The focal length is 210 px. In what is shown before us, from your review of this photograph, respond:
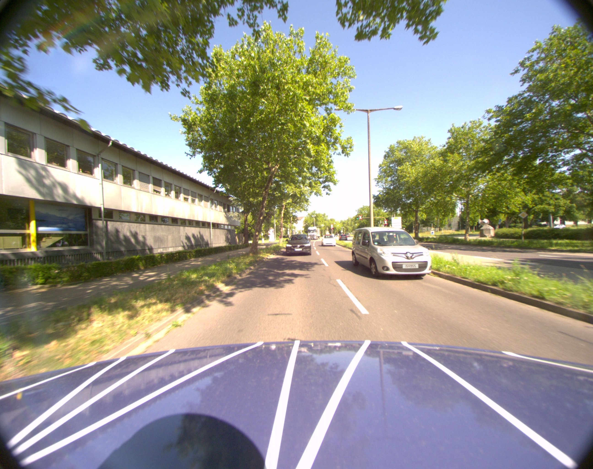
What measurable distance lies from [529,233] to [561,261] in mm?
21164

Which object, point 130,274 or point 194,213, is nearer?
point 130,274

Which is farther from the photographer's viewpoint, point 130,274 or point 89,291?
point 130,274

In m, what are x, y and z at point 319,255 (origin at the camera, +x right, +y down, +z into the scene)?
(1.70, 1.43, 16.00)

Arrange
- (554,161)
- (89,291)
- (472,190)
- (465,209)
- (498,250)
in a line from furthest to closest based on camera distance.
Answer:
1. (465,209)
2. (472,190)
3. (554,161)
4. (498,250)
5. (89,291)

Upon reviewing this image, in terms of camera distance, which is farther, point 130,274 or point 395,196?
point 395,196

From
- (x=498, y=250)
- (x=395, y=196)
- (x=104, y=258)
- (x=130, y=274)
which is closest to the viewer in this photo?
(x=130, y=274)

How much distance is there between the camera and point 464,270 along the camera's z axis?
7226 mm

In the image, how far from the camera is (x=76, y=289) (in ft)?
25.8

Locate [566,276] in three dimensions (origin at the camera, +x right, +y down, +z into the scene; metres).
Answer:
(8.96, 1.33, 6.95)

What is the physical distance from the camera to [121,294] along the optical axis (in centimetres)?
690

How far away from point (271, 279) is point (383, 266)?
13.7ft

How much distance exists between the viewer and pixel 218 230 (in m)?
32.2

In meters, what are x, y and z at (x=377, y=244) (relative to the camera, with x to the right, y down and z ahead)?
(3.64, 0.37, 9.53)

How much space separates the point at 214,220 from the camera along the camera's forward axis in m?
30.1

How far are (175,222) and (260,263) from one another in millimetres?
20985

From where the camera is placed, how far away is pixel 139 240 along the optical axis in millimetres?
17530

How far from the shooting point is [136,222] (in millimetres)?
17420

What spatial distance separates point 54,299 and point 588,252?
85.1 ft

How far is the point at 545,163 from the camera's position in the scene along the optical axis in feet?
53.6

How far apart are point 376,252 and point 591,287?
18.4 ft

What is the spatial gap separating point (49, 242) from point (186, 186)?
43.4ft

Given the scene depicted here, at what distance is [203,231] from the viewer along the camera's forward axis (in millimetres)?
27838
